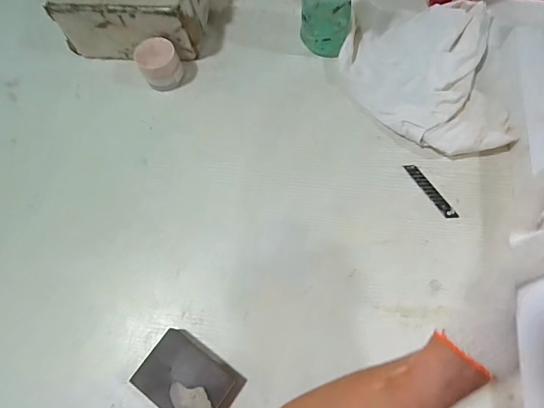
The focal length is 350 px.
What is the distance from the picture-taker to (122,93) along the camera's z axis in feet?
2.00

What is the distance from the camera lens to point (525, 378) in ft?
0.77

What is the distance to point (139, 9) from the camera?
53.6 cm

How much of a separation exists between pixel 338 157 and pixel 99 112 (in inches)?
15.52

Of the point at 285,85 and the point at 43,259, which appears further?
the point at 43,259

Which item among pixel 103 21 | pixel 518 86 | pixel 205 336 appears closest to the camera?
pixel 205 336

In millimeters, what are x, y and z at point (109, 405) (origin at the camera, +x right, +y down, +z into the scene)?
(-193, 241, 437)

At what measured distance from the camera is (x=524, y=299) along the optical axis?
23.8cm

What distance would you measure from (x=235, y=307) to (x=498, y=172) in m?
0.41

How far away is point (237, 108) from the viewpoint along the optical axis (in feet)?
1.90

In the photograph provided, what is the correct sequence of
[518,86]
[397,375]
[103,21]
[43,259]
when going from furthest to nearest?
[43,259]
[103,21]
[518,86]
[397,375]

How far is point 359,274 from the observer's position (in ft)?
1.50

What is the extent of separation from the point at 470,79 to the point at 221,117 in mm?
390

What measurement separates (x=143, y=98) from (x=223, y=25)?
21.2 cm

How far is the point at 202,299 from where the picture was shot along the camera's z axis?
0.47 meters

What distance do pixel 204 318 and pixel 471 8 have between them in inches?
24.35

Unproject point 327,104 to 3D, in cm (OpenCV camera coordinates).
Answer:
(9.0, -16.0, 56.4)

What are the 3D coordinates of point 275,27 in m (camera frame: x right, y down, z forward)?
(0.008, -0.311, 0.629)

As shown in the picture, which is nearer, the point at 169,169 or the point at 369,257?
the point at 369,257

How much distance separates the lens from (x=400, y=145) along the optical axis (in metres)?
0.52

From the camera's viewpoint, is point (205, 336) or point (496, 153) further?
point (496, 153)

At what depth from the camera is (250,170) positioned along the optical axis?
53.7 cm

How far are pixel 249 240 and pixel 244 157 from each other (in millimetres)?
131
